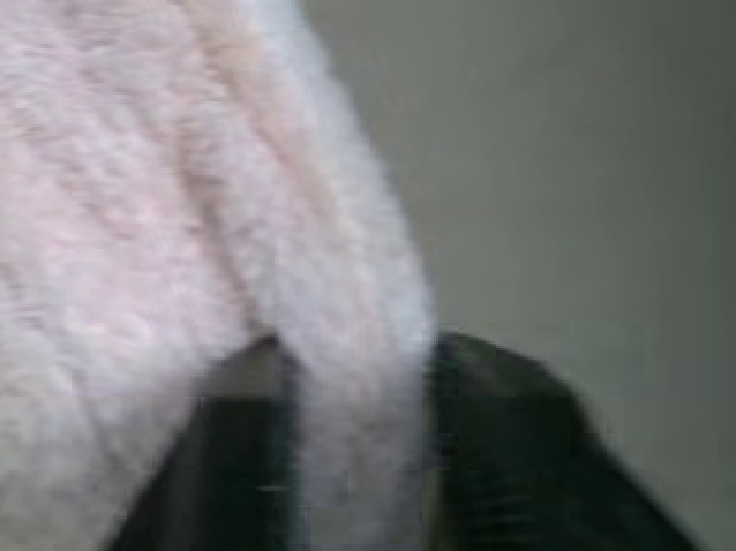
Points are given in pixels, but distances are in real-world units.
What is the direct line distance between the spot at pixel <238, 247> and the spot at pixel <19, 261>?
Estimated: 0.023 metres.
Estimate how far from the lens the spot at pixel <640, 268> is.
The camera is 0.108 metres from the spot at pixel <640, 268>.
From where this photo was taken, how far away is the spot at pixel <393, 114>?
0.104 metres, roughly.
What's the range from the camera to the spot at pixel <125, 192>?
Roughly 0.096 metres from the viewpoint.
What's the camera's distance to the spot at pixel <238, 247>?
About 0.099 metres from the camera.
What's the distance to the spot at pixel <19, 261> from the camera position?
The depth is 0.092 metres.
